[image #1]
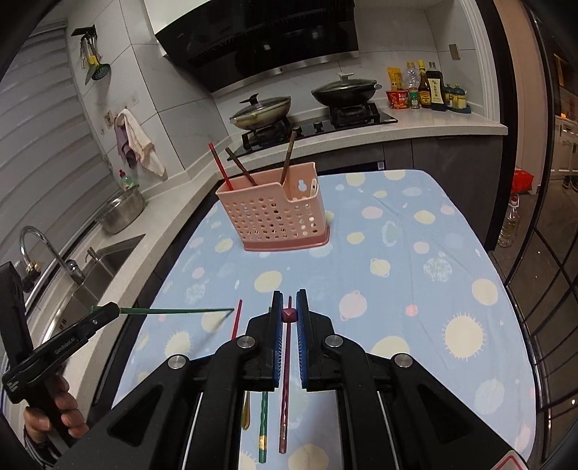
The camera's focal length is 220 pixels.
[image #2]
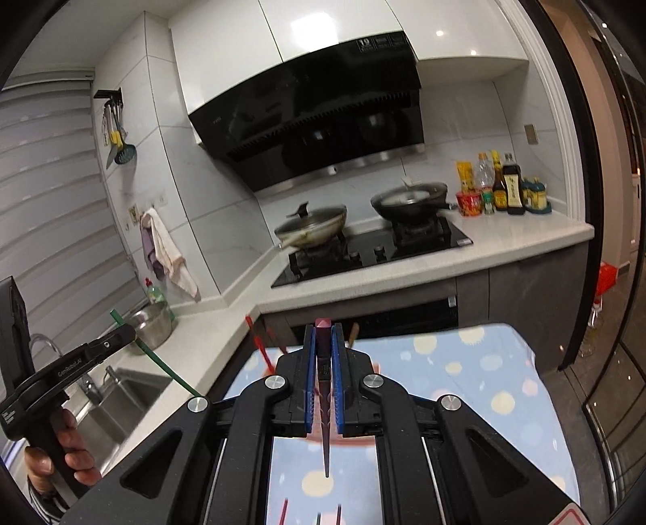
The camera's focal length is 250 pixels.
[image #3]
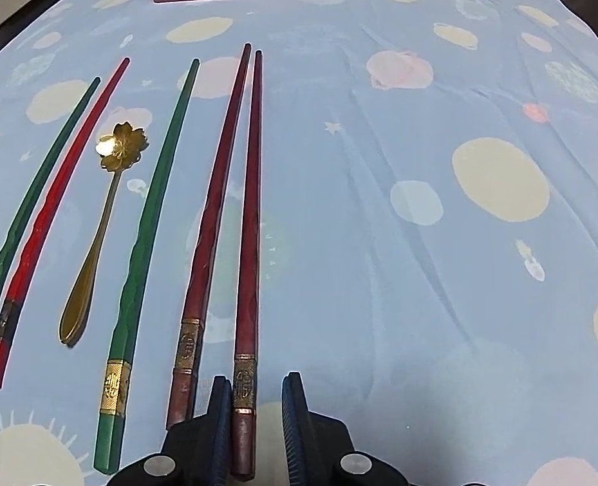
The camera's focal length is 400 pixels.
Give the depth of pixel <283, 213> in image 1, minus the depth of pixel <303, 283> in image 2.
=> -0.505 m.
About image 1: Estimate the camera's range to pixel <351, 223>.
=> About 0.444 m.
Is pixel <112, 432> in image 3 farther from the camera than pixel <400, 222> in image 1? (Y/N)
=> N.
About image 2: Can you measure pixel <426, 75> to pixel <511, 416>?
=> About 1.371 m.
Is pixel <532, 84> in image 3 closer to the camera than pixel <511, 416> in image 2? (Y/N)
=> Y.
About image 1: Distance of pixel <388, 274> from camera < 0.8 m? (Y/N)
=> Y.
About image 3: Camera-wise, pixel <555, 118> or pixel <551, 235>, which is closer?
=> Pixel <551, 235>.
